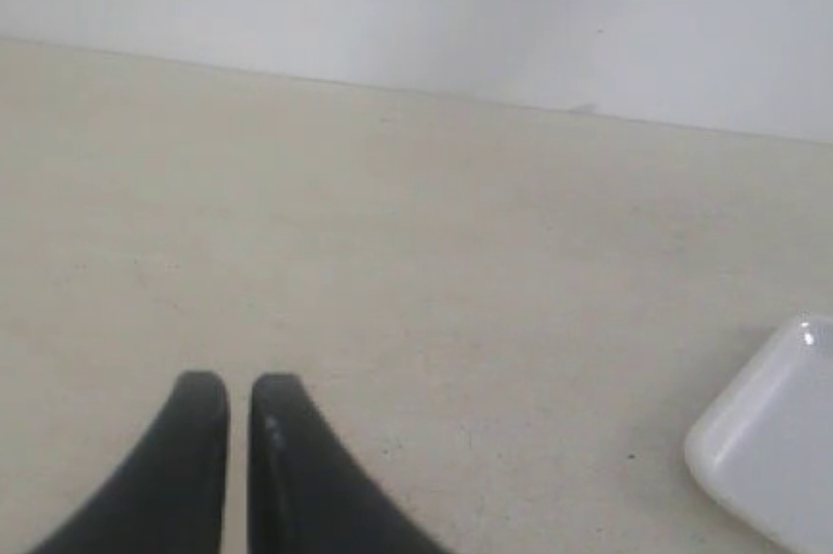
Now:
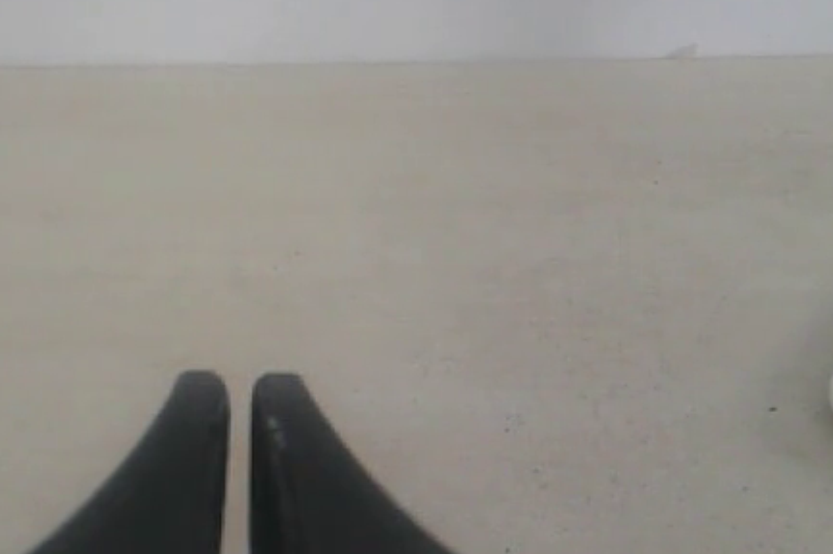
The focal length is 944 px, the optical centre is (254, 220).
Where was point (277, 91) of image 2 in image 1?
[197, 92]
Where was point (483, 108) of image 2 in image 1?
[395, 136]
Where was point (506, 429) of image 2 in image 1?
[384, 452]
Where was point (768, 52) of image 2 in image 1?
[660, 120]
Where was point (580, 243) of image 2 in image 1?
[471, 278]
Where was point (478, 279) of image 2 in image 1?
[372, 302]
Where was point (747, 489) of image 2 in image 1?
[600, 530]
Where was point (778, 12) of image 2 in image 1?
[674, 83]
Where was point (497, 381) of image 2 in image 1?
[380, 404]
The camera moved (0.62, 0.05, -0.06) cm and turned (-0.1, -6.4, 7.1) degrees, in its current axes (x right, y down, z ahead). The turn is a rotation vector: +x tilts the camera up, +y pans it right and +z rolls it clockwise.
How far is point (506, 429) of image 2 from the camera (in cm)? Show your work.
Same point in image 1: (384, 452)
Lens distortion: small
Without the rotation = (384, 452) rotated by (0.1, 6.4, -7.1) degrees = (522, 431)
Parallax in x = 522 − 506 = 16 px
Pixels from centre = 522 − 254 = 268 px
Depth = (focal length × move right − pixels from centre × move ahead) / parallax = (944 × 0.62 − 268 × (-0.06)) / 16 = (585.28 − (-16.08)) / 16 = 601.36 / 16 = 37.6 cm
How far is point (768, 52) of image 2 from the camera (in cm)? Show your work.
Same point in image 1: (660, 120)
Lens distortion: small
Without the rotation = (660, 120) rotated by (0.1, 6.4, -7.1) degrees = (775, 54)
Parallax in x = 775 − 768 = 7 px, too small to triangulate
Depth by eye ≈ 67.4 cm
